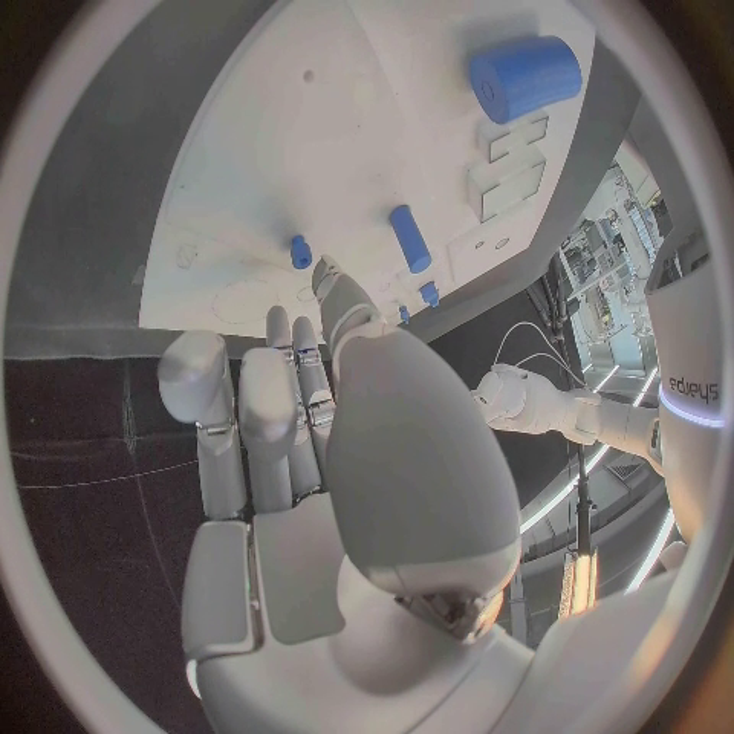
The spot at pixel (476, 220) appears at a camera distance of 17.9 cm.
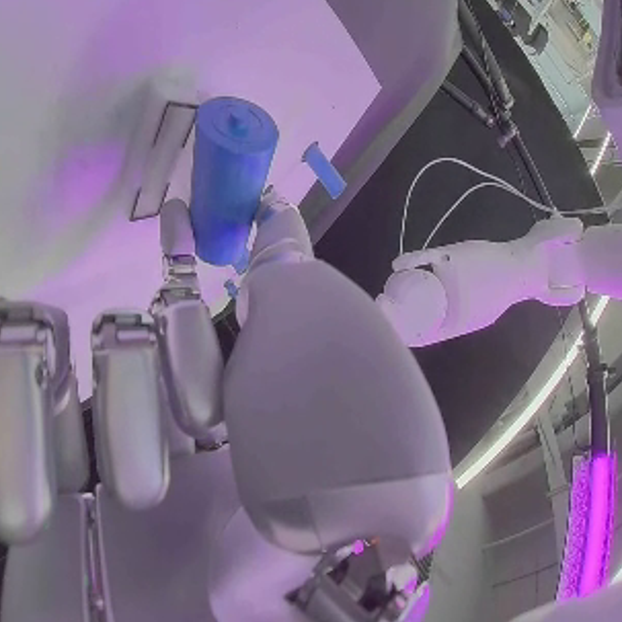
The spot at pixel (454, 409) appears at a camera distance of 108.8 cm.
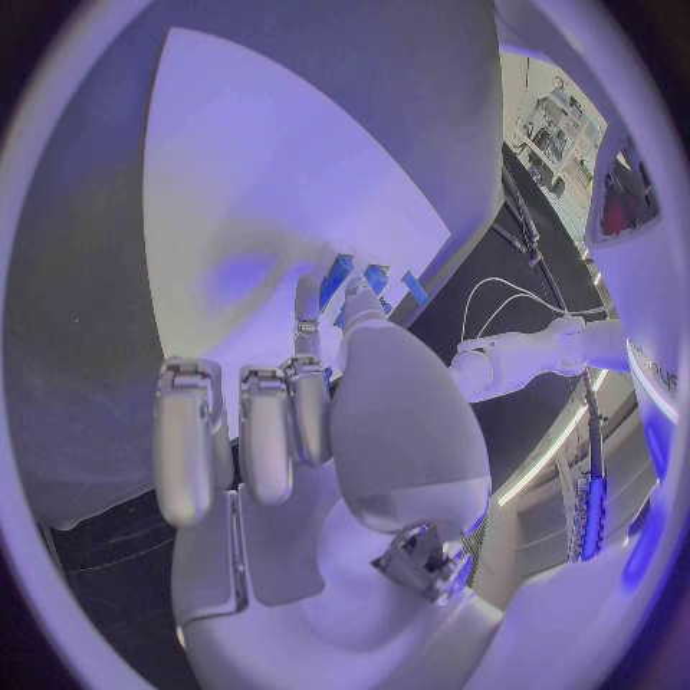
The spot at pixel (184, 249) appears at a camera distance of 7.0 cm.
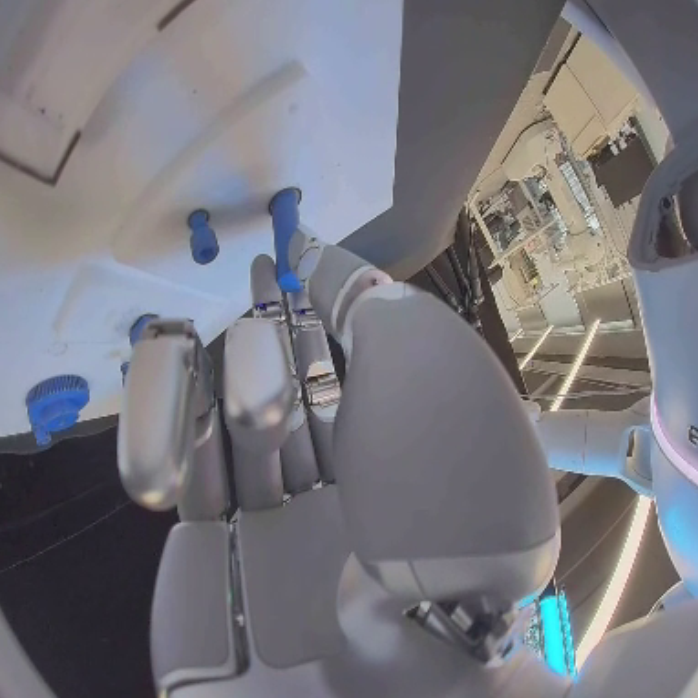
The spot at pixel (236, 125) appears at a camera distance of 7.9 cm.
